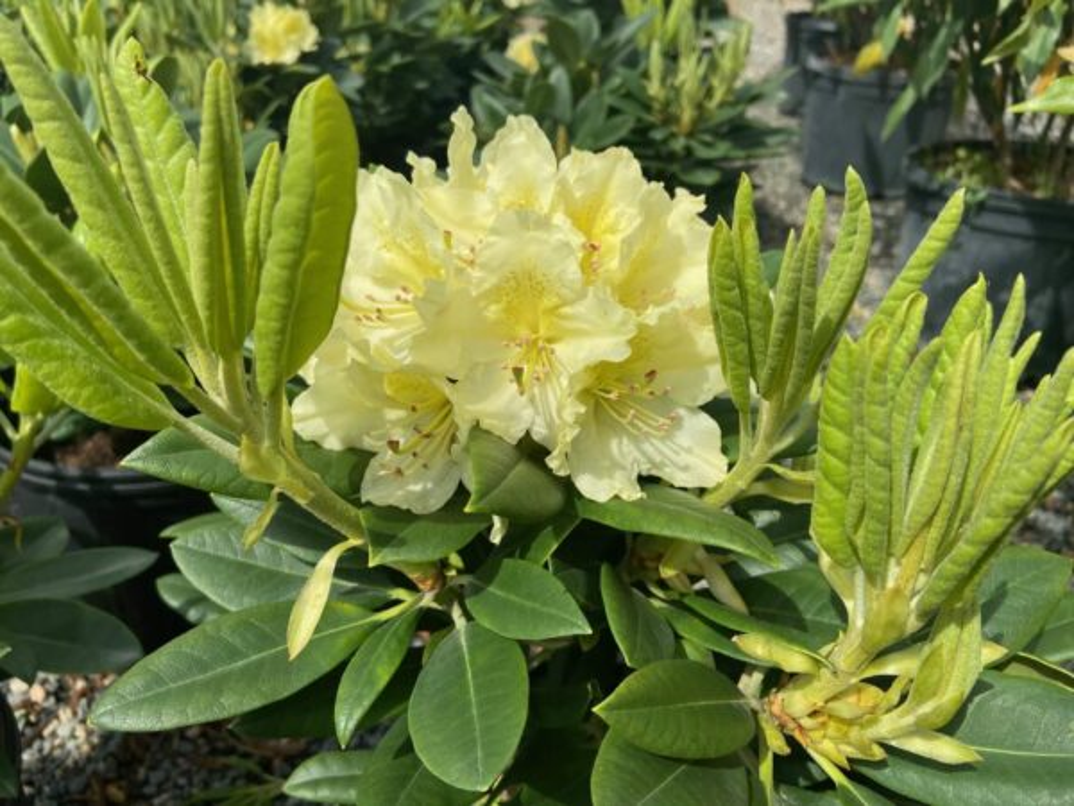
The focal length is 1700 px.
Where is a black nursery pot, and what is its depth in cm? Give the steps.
Position in the image: (863, 126)
Edges: (802, 126), (946, 128)
Size in the image = √((946 − 802)² + (128 − 126)²) = 144 px
True size ≈ 23.4 cm
Depth = focal length × true size / size in the image = 1700 × 23.4 / 144 = 276.2 cm
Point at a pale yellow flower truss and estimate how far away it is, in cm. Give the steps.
Position in the image: (519, 321)
Edges: (333, 332), (706, 314)
Size in the image = √((706 − 333)² + (332 − 314)²) = 373 px
True size ≈ 14.0 cm
Depth = focal length × true size / size in the image = 1700 × 14.0 / 373 = 63.8 cm
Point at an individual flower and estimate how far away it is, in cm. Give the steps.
Position in the image: (647, 416)
Edges: (591, 497), (704, 330)
Size in the image = √((704 − 591)² + (497 − 330)²) = 202 px
True size ≈ 7.7 cm
Depth = focal length × true size / size in the image = 1700 × 7.7 / 202 = 64.8 cm
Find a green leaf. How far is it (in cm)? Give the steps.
Position in the image: (305, 235)
Edges: (269, 396), (333, 85)
Size in the image = √((333 − 269)² + (396 − 85)²) = 318 px
True size ≈ 9.6 cm
Depth = focal length × true size / size in the image = 1700 × 9.6 / 318 = 51.3 cm
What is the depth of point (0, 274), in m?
0.528
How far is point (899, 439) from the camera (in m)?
0.555
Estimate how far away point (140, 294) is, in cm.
54.3
